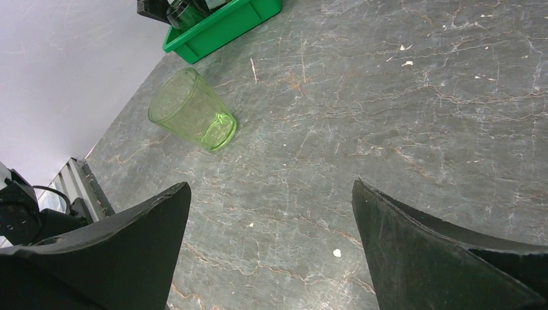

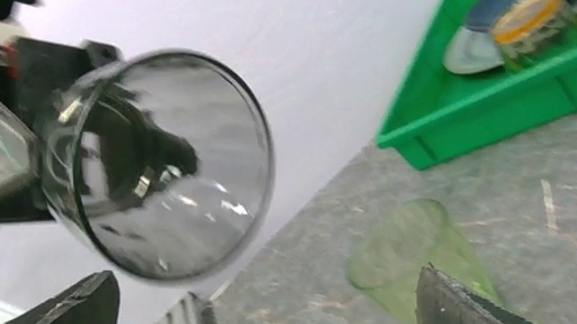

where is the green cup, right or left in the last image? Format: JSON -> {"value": "right"}
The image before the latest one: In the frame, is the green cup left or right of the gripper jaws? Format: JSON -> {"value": "left"}
